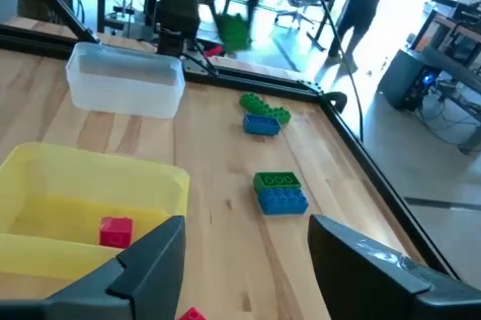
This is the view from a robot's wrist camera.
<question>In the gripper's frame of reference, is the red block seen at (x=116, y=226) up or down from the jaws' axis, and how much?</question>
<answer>down 11.0 cm</answer>
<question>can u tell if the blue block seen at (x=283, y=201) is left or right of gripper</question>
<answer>right</answer>
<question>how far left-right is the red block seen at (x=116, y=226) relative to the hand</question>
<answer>left 12.0 cm</answer>
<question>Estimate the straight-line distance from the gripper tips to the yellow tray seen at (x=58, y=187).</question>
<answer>approx. 34.1 cm</answer>
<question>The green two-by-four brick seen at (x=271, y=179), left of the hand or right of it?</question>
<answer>right</answer>
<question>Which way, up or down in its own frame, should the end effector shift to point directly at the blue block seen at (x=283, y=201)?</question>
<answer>down</answer>
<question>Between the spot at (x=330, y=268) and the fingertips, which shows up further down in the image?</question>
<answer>the spot at (x=330, y=268)</answer>
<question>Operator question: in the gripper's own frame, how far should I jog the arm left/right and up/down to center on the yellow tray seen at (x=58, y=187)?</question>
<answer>left 20.3 cm; down 9.0 cm</answer>
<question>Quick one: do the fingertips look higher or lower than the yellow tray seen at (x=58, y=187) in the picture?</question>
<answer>lower</answer>
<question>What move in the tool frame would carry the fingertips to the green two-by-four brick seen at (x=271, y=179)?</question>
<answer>right 5.8 cm; down 11.6 cm; forward 35.5 cm</answer>
